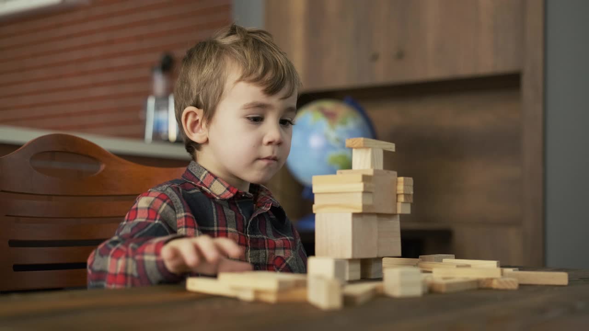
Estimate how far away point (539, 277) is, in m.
1.19
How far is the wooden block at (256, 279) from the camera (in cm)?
103.7
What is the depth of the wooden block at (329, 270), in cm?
109.9
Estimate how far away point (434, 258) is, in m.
1.28
